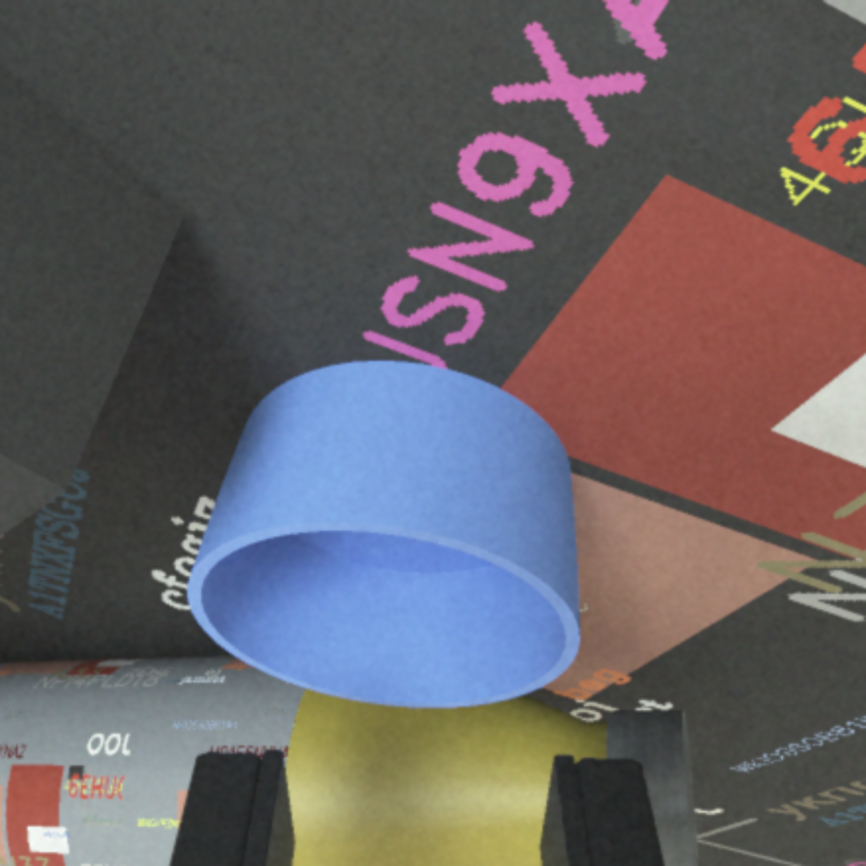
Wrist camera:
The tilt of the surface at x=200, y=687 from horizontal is 65 degrees.
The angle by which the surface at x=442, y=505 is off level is 88 degrees.
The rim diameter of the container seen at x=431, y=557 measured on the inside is 5.0 centimetres.
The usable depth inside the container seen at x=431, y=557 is 2.3 centimetres.
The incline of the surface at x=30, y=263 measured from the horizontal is 90 degrees.
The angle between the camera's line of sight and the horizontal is 39 degrees.
